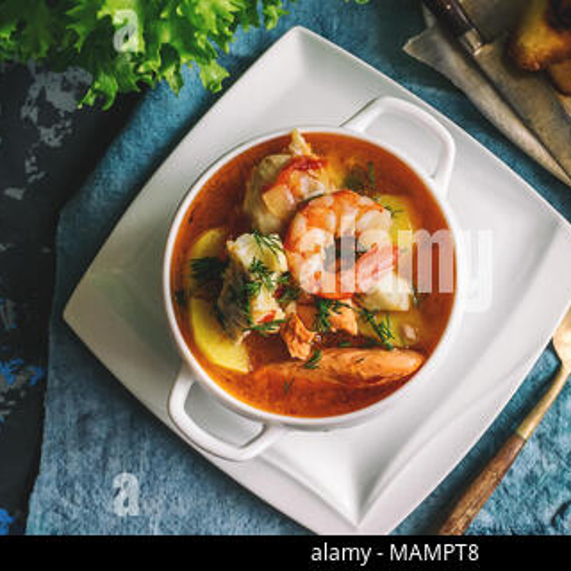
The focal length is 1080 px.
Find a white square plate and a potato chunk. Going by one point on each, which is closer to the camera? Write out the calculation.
White square plate: at (418, 420), depth ≈ 57.6 cm
Potato chunk: at (216, 339), depth ≈ 50.3 cm
Depths: 50.3 < 57.6
Closer to the camera: potato chunk
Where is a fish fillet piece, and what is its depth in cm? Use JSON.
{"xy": [348, 366], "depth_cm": 49.8}
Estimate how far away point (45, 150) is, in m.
0.613
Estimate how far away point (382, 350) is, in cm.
49.9
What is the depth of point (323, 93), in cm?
58.9
